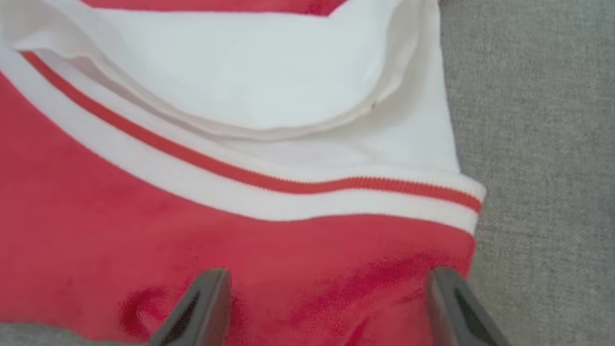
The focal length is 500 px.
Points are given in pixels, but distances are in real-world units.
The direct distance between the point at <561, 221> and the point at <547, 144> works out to 0.026 m.
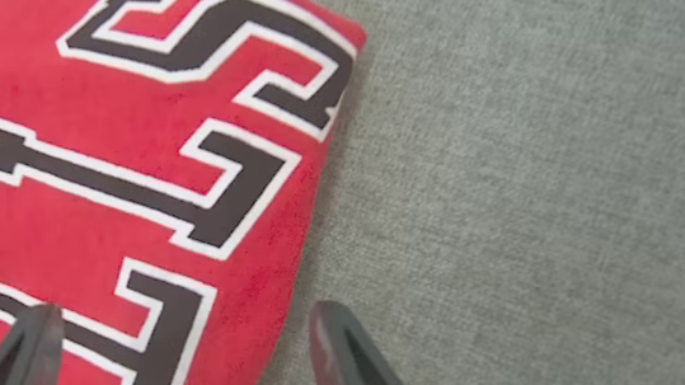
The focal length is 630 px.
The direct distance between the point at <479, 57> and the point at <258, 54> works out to 0.053 m.
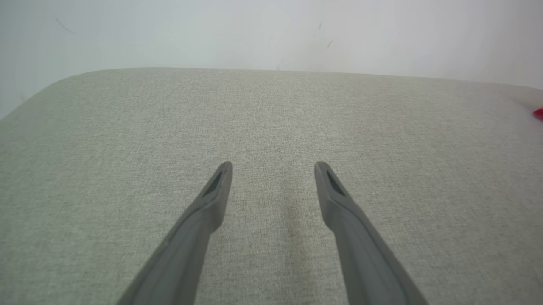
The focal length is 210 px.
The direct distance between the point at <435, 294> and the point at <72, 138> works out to 0.303 m.
